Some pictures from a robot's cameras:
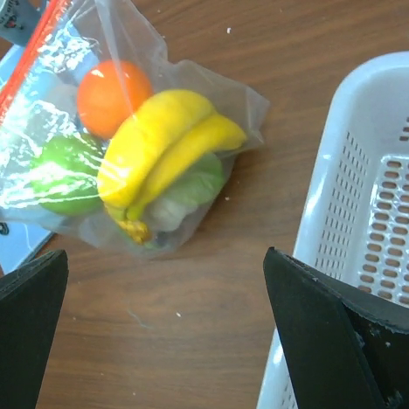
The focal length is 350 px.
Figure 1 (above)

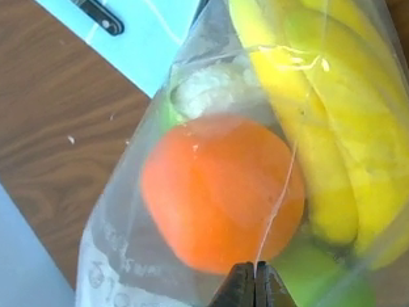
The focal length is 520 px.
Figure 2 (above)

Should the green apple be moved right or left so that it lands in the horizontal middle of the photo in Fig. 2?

Left

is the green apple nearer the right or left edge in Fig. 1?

Left

